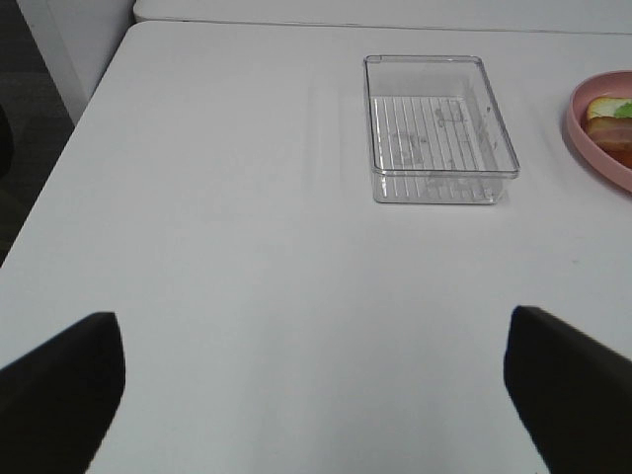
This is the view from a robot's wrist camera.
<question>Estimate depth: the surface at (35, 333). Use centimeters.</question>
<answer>38.2</answer>
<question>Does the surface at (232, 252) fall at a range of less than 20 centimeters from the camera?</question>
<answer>nope</answer>
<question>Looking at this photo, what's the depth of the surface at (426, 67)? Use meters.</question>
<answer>0.566</answer>
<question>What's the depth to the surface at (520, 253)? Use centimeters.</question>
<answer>44.4</answer>
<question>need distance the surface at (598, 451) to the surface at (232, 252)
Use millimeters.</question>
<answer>370</answer>
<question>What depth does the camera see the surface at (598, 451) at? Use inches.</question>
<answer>3.4</answer>
